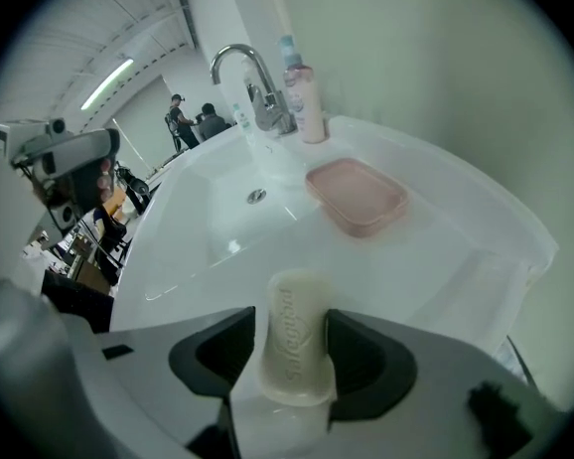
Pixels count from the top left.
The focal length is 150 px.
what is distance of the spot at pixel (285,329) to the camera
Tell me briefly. 3.1 in.
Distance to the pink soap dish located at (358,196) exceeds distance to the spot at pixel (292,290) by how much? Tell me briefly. 2.5 in, approximately.
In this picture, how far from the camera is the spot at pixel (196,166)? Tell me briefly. Roughly 22.1 in.
